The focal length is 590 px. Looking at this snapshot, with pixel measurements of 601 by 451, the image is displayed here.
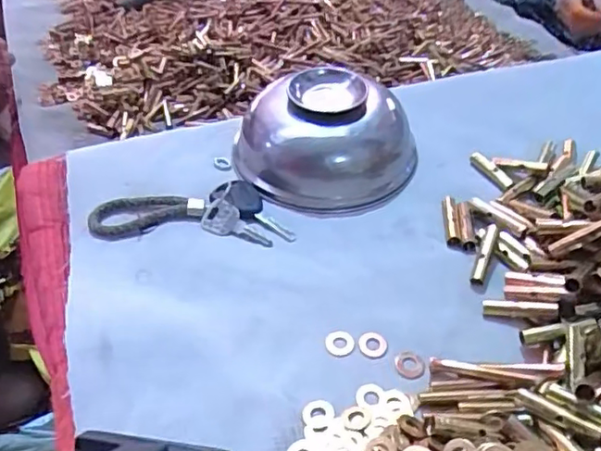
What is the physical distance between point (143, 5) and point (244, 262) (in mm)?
839

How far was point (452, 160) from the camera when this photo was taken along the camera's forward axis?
0.48m

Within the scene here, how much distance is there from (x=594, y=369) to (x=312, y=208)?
0.692ft

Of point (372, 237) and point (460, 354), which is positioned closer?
point (460, 354)

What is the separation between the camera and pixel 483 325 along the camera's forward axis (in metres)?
0.35

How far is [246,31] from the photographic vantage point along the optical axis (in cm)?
96.6

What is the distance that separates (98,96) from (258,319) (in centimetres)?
64.4

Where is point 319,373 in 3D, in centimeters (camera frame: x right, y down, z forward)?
(1.1, 8.3, 32.4)

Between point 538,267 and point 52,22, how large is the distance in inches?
40.66

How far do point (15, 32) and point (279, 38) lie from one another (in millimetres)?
493

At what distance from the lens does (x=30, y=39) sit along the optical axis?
1069mm

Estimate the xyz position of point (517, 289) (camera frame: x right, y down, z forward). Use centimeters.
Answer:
(13.6, 4.0, 36.5)

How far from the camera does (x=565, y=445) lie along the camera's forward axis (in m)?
0.28

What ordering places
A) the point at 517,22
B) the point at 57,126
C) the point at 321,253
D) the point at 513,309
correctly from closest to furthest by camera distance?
the point at 513,309 → the point at 321,253 → the point at 57,126 → the point at 517,22

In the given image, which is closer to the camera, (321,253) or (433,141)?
(321,253)

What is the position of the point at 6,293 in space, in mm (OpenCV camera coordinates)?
(-525, 122, 1058)

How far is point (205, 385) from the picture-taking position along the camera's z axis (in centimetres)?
31.3

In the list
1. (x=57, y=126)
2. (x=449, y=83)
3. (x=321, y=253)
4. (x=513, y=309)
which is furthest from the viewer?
(x=57, y=126)

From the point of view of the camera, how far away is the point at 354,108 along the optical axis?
0.43m

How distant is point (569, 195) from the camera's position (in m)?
0.40

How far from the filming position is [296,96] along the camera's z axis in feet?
1.42

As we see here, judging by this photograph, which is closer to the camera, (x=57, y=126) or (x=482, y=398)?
(x=482, y=398)

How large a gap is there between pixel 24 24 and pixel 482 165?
951 mm
